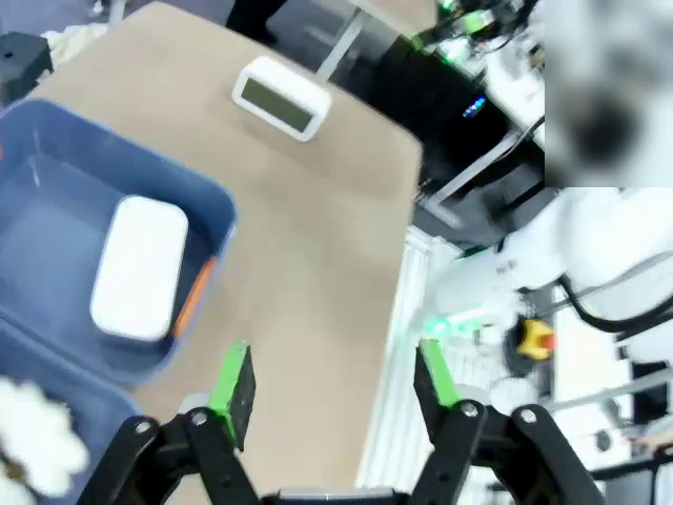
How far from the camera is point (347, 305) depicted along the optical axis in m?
0.471

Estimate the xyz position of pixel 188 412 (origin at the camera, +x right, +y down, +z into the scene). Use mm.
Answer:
(-44, 46, 101)

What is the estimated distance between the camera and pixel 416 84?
1.493m

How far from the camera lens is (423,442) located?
23.55 inches

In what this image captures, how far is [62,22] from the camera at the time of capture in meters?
1.301

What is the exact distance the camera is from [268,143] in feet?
1.708

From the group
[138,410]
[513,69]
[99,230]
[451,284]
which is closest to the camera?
[138,410]

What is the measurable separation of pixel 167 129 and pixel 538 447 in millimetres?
509

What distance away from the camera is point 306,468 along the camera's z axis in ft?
1.170

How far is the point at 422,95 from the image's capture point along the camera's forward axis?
1523 mm

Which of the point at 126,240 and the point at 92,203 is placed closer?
the point at 126,240

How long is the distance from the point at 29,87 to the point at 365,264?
1380 mm

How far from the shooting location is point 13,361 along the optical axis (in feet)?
0.822

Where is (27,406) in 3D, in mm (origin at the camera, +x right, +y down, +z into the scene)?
(-236, 114, 206)

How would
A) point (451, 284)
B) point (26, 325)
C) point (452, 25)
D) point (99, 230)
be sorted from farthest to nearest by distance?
1. point (451, 284)
2. point (452, 25)
3. point (99, 230)
4. point (26, 325)

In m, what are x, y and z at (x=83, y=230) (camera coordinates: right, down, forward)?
(-0.265, -0.029, 0.339)

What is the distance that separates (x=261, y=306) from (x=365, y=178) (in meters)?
0.280

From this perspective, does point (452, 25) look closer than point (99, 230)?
No

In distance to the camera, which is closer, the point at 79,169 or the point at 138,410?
the point at 138,410

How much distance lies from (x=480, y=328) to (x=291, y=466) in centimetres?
51.1

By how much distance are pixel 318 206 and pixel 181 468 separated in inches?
17.40

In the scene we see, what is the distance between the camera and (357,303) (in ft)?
1.568

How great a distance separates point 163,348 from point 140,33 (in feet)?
1.685
